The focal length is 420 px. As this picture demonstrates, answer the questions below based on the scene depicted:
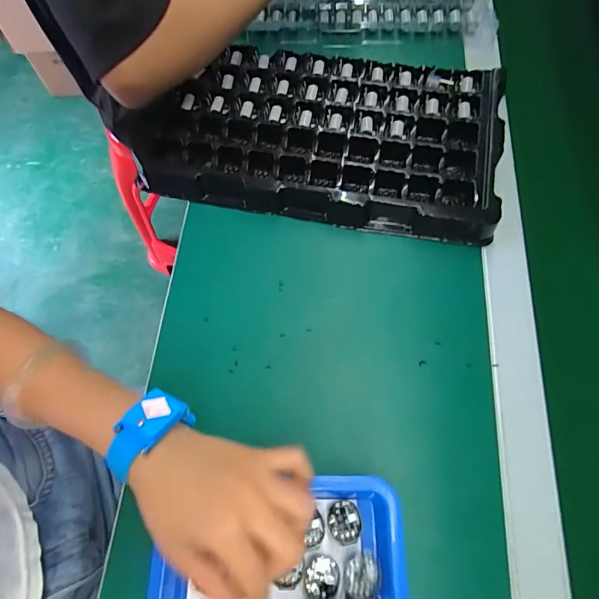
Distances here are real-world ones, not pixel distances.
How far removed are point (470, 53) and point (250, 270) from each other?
1.269 ft

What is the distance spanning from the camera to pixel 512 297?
390 millimetres

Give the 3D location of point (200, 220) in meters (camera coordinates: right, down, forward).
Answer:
(-0.102, -0.082, 0.434)

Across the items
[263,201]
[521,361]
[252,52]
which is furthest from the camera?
[252,52]

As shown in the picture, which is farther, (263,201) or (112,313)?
(112,313)

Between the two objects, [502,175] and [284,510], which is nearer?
[284,510]

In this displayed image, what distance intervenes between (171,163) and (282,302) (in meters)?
0.186

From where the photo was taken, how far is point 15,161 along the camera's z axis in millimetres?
1297

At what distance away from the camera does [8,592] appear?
0.312 m

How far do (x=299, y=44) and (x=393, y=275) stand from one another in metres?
0.326

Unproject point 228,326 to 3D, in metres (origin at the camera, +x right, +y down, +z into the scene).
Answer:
(-0.066, 0.025, 0.387)

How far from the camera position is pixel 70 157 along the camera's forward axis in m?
1.317

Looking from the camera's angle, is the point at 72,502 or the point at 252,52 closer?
the point at 72,502

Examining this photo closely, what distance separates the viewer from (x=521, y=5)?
60.0 centimetres

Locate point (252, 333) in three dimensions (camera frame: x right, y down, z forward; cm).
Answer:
(-4.3, 3.1, 38.1)

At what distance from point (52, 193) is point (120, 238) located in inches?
11.17

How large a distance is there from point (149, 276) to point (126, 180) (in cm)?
34.4

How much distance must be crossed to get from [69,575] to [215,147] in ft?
1.360

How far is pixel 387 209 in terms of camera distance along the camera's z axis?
0.399m

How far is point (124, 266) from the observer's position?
3.824 ft

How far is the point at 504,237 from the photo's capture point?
40.2 centimetres

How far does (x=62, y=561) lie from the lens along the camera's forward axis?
0.363 meters

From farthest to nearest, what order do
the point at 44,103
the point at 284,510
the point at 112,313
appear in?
1. the point at 44,103
2. the point at 112,313
3. the point at 284,510
